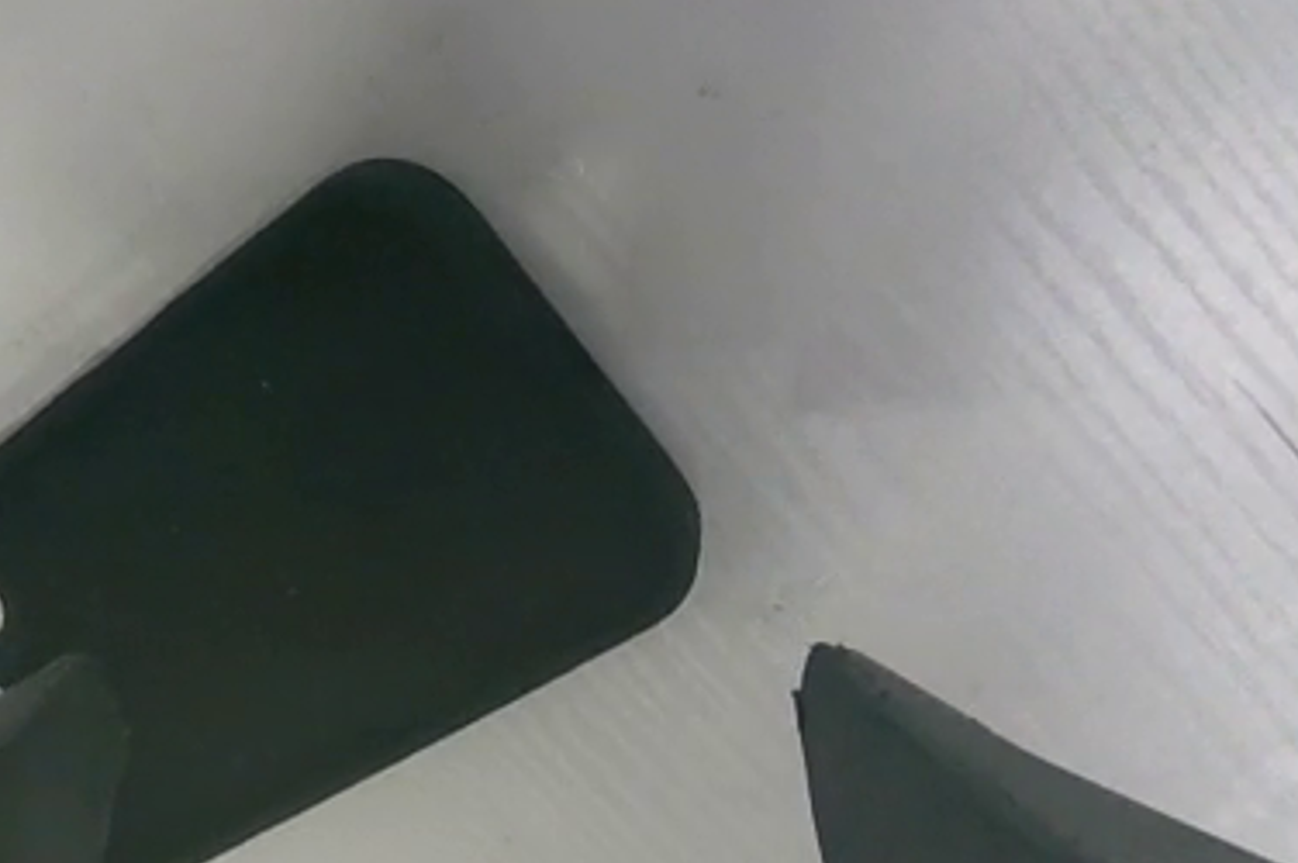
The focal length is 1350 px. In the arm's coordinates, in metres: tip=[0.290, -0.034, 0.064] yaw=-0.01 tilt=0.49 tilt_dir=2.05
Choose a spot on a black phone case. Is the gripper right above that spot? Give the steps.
Black phone case: at (346, 505)
Spot straight below the gripper: (540, 510)
Offset right in the picture ≈ -0.028 m
Offset up in the picture ≈ -0.002 m
Picture right, in the arm's axes = (cos(yaw), sin(yaw)) = (cos(-0.01), sin(-0.01)) = (1.000, -0.010)
Picture up, in the arm's axes = (-sin(yaw), cos(yaw)) = (0.010, 1.000)
Move = offset right × picture right + offset up × picture up = -0.028 × (1.000, -0.010) + (-0.002) × (0.010, 1.000) = (-0.028, -0.002) m
New position = tip + move = (0.290, -0.034) + (-0.028, -0.002) = (0.262, -0.036) m
Distance to move = √((-0.028)² + (-0.002)²) = 0.028 m
Lined up (within 0.02 m)? 0.028 ≥ 0.02, so no
